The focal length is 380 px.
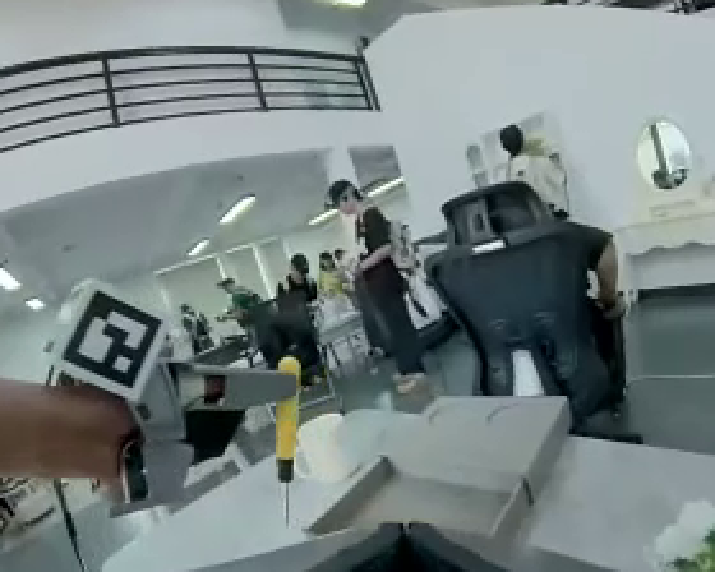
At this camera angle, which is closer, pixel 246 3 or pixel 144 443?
pixel 144 443

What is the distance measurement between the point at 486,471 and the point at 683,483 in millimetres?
237

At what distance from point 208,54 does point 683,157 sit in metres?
4.556

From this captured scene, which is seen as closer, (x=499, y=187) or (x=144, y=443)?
(x=144, y=443)

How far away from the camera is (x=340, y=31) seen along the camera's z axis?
6178 millimetres

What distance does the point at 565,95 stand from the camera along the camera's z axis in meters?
3.092

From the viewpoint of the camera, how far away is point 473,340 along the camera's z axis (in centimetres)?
131.9

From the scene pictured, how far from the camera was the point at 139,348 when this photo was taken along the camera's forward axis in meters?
0.246

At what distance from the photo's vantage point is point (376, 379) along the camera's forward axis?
3.364 m

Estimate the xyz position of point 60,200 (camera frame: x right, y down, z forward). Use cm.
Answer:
(-243.8, -74.6, 281.5)

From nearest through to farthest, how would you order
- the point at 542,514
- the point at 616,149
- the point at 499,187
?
1. the point at 542,514
2. the point at 499,187
3. the point at 616,149

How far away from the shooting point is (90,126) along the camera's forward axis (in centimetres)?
304.2

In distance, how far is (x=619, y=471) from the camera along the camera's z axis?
0.376 m

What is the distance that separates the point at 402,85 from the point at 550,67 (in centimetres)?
180.7

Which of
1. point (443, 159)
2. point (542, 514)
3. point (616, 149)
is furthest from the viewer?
point (443, 159)

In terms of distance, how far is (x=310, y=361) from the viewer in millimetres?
2777

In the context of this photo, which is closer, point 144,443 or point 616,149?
point 144,443

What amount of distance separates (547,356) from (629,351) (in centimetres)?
162.9

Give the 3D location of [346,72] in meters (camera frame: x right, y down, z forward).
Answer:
(-0.191, -2.770, 4.782)

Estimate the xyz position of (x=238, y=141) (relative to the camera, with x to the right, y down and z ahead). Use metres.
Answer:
(-1.142, -1.386, 3.612)

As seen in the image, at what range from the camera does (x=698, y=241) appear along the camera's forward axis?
2377mm

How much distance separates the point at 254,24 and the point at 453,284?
4.463m

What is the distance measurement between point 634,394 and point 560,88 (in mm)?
2828
